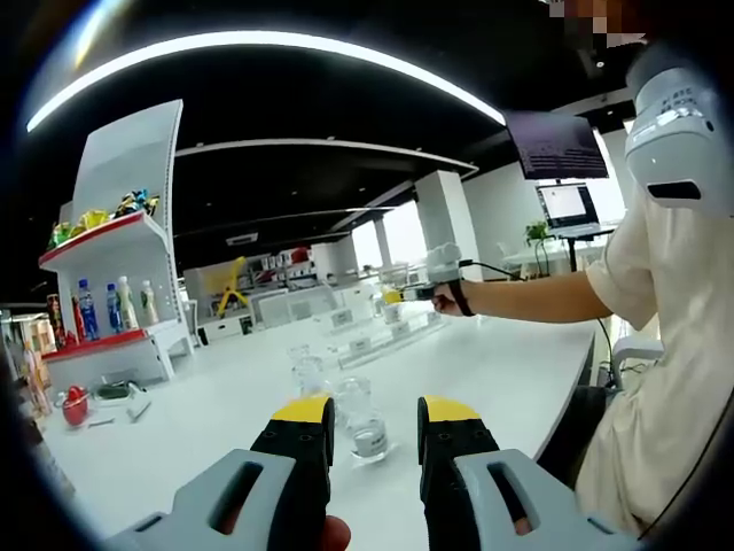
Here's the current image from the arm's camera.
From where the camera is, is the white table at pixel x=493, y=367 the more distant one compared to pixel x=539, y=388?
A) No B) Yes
B) Yes
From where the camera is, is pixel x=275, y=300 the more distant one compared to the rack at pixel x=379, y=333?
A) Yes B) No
A) Yes
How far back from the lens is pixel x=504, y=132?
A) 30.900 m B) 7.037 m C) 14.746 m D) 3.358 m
D) 3.358 m
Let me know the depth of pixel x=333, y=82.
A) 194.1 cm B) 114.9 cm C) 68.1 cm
A) 194.1 cm
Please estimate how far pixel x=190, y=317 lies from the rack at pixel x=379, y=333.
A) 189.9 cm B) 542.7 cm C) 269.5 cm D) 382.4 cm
A) 189.9 cm
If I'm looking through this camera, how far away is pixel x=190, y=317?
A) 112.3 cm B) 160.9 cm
B) 160.9 cm
